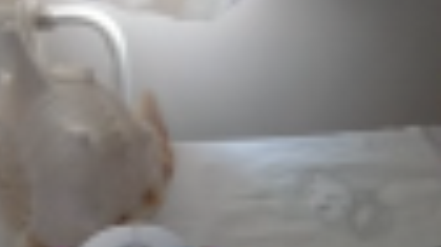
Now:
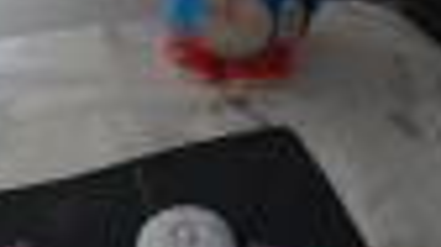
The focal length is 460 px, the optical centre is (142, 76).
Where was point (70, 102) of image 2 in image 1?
[422, 191]
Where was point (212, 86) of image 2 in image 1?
out of view
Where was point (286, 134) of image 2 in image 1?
out of view
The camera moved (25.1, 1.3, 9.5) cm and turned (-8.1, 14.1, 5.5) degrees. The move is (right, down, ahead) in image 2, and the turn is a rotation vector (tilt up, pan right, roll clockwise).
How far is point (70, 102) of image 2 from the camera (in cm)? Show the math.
Same point in image 1: (422, 191)
Lens distortion: too large to triangulate
Depth ≈ 38.1 cm
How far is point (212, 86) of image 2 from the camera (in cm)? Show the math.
Same point in image 1: out of view, so can't triangulate
Depth ≈ 38.9 cm
